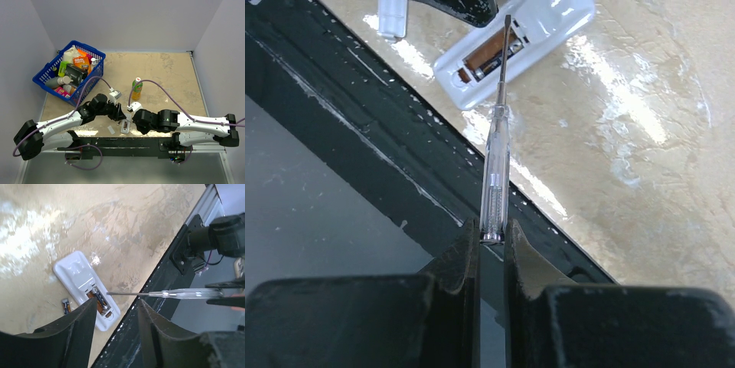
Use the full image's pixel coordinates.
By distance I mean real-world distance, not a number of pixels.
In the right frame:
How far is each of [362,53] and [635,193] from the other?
276mm

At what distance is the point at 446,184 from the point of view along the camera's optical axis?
29.0 cm

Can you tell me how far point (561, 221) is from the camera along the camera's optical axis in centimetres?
29.8

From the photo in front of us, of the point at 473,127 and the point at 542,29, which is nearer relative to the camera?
the point at 542,29

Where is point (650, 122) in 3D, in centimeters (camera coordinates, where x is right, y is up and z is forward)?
(13.4, 5.7, 25.9)

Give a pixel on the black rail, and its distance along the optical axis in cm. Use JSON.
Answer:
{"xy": [360, 100], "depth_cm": 27.1}

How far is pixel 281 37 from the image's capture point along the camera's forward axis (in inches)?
10.19

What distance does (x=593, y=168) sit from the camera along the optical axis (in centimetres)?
27.7

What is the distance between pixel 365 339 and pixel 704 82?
30.1 centimetres

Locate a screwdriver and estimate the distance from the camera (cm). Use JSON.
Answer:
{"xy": [495, 172], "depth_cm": 13.8}

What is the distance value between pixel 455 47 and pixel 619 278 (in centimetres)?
27.1

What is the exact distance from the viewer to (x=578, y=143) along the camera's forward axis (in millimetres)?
271

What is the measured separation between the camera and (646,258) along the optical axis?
0.303m

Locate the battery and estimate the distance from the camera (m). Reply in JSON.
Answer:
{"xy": [494, 65], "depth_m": 0.239}

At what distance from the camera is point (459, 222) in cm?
29.9

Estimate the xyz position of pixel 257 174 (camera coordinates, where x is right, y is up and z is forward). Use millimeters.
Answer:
(-242, 14, 302)

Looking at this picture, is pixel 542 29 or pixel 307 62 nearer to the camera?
pixel 542 29

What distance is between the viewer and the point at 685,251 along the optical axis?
296mm

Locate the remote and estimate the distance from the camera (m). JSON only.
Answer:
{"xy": [551, 26], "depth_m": 0.224}

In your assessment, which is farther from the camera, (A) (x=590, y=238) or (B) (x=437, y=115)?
(A) (x=590, y=238)

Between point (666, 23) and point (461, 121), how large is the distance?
183 mm
